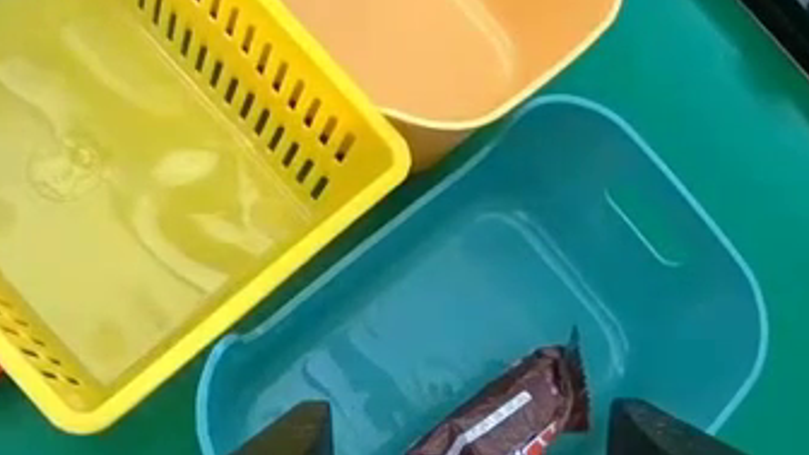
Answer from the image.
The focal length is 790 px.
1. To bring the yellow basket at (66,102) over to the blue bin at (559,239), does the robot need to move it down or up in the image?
down
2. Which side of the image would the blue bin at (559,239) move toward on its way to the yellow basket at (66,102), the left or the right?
left
